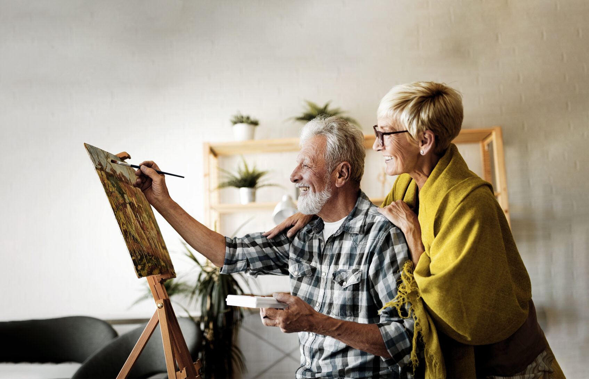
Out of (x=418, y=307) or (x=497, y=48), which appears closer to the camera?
(x=418, y=307)

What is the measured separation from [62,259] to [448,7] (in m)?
3.55

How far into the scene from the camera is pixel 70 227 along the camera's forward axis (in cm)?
334

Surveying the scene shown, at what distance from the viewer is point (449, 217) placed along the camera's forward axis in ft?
4.15

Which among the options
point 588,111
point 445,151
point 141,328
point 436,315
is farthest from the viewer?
point 588,111

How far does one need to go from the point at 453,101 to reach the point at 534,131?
2.07m

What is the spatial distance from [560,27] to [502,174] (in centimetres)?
128

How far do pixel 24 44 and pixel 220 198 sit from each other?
2132 mm

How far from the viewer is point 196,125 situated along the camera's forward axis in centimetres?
338

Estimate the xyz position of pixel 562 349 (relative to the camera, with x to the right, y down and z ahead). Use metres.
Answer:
(1.83, 1.09, 2.90)

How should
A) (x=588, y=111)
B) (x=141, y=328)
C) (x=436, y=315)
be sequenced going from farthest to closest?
(x=588, y=111) > (x=141, y=328) > (x=436, y=315)

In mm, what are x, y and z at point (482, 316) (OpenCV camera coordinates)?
(522, 353, 1184)

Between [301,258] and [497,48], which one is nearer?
[301,258]

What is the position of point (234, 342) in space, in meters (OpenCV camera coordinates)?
(-0.43, 1.11, 3.07)

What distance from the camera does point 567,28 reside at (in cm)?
313

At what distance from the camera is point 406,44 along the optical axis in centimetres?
326

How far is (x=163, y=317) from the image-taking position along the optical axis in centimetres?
157

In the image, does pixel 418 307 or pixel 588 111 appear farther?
pixel 588 111

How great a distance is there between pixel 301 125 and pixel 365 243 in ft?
6.19

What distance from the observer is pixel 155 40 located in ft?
11.3

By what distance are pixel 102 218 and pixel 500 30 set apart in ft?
11.1

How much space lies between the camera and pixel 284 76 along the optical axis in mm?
3348

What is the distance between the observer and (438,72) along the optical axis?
127 inches
